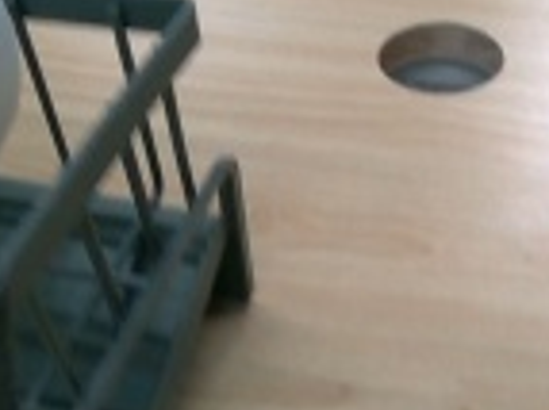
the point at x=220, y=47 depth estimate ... 14 inches
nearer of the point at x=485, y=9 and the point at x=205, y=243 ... The point at x=205, y=243
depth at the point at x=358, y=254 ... 10 inches
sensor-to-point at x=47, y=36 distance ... 15 inches
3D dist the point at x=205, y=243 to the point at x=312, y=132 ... 4 inches
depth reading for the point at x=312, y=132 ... 12 inches
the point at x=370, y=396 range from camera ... 9 inches
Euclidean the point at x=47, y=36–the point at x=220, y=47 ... 3 inches
